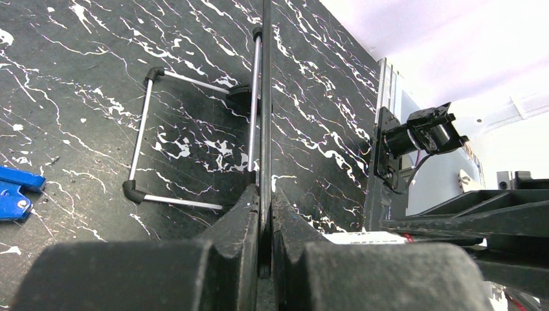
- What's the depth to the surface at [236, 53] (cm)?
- 42.8 cm
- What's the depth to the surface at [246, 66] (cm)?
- 43.2 cm
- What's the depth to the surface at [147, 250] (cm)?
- 3.3 cm
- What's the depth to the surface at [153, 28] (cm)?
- 35.2 cm
